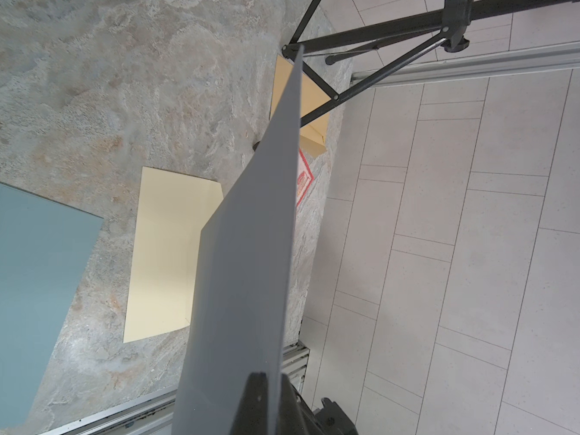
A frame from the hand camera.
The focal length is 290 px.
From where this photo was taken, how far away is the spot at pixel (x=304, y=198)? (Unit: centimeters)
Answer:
about 68.3 cm
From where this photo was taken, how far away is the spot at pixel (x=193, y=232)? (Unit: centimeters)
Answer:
about 43.1 cm
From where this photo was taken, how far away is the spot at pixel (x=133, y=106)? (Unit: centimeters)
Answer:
about 33.0 cm
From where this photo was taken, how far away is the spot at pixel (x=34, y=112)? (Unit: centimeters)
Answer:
about 25.6 cm
